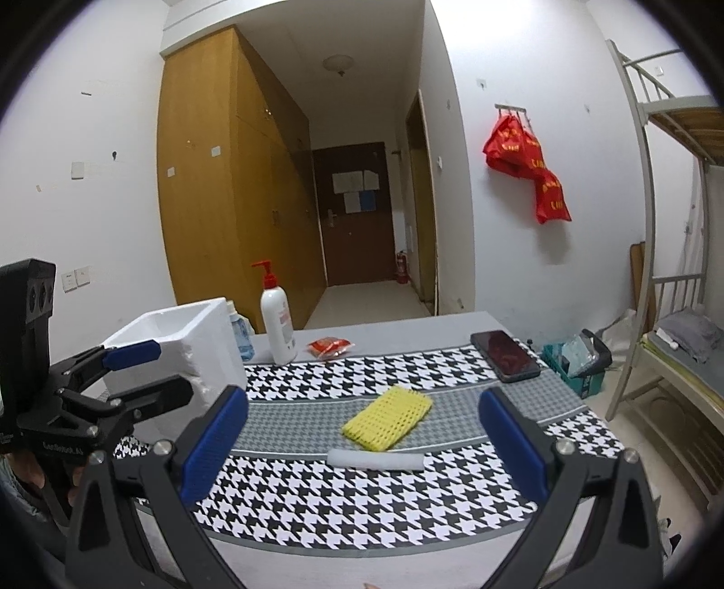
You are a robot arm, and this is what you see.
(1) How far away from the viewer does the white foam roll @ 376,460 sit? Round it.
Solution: approximately 27 cm
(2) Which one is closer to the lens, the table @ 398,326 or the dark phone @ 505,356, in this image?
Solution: the dark phone
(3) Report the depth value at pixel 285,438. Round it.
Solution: approximately 33 cm
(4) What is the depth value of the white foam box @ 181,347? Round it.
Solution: approximately 26 cm
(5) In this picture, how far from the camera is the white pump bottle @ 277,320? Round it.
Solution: approximately 49 cm
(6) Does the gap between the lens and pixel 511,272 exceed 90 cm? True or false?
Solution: true
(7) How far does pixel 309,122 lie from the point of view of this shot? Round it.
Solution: approximately 334 cm
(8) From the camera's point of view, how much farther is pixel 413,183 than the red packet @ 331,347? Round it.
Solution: approximately 213 cm
